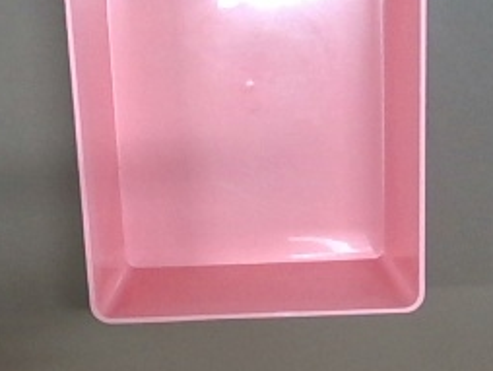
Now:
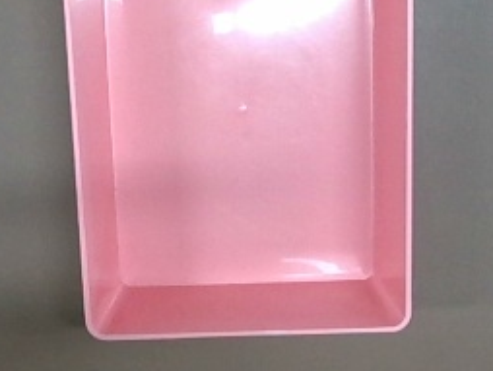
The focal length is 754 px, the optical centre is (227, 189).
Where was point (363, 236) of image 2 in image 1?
[374, 214]
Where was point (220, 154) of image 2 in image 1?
[226, 131]
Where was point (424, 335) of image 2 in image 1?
[436, 315]
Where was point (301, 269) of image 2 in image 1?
[311, 248]
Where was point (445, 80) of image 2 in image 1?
[458, 53]
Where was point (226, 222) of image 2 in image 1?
[233, 201]
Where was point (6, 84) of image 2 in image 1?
[5, 62]
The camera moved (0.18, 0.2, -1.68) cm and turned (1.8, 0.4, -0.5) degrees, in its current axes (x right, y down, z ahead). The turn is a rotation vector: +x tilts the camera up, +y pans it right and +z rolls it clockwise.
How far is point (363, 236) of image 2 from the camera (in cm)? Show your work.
Same point in image 1: (374, 214)
Lens distortion: small
Without the rotation = (374, 214) rotated by (-1.8, -0.4, 0.5) degrees = (368, 239)
Disparity in x = 368 - 363 = 5 px, too small to triangulate
Depth by eye: about 64.5 cm
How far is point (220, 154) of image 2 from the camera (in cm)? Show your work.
Same point in image 1: (226, 131)
Lens distortion: small
Without the rotation = (226, 131) rotated by (-1.8, -0.4, 0.5) degrees = (221, 155)
Disparity in x = 221 - 220 = 1 px, too small to triangulate
Depth by eye: about 63.6 cm
